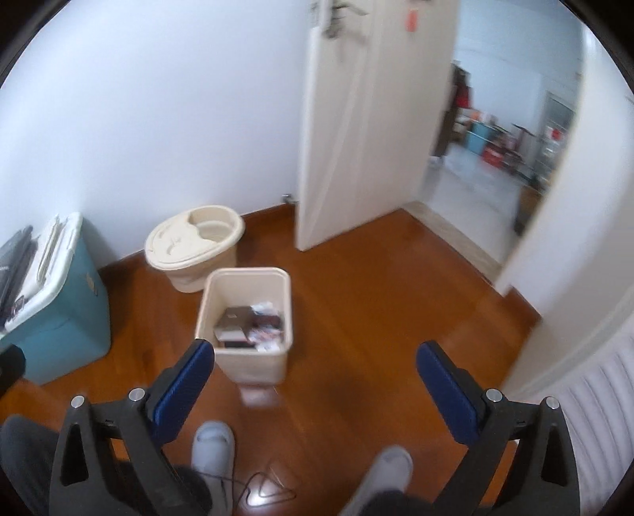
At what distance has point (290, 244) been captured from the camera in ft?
3.55

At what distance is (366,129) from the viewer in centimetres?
83.0

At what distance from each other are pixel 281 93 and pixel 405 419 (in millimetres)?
1217

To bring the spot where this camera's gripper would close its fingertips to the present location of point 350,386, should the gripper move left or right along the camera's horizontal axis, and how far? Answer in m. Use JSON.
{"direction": "right", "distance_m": 0.103}

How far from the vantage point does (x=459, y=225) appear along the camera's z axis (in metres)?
1.41

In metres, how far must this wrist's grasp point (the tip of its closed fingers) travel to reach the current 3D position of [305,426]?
0.58

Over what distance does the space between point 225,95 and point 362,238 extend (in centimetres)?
87.6

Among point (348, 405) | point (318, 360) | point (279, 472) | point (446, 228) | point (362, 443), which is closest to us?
point (279, 472)

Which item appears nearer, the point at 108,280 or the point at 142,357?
the point at 142,357

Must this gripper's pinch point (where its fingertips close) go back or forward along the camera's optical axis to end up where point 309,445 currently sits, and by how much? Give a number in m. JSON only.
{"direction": "forward", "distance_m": 0.403}

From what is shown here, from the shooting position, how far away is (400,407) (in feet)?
2.03

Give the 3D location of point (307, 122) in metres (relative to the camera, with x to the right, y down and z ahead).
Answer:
(-0.022, -0.463, 0.663)

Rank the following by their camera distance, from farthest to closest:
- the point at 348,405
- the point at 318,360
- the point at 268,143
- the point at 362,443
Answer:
1. the point at 268,143
2. the point at 318,360
3. the point at 348,405
4. the point at 362,443

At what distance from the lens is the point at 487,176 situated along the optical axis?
2.56 m

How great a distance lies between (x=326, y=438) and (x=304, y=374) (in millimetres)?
204

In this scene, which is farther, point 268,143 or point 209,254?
point 268,143

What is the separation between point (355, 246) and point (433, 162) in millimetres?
2030

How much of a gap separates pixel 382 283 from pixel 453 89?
213.2 cm

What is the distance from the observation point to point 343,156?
2.790 feet

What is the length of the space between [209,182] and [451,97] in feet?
7.58

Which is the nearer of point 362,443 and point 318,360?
point 362,443

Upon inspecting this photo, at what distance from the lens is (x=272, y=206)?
1.15 m

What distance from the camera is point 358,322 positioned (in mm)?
827

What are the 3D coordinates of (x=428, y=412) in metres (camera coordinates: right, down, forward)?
(0.350, 0.429, 0.605)

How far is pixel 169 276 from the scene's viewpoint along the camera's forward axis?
0.77 m

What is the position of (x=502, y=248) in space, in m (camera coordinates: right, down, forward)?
(1.286, -0.163, 1.316)

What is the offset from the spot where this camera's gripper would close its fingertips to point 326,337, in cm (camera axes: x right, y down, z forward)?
(3.7, 17.4, 64.8)
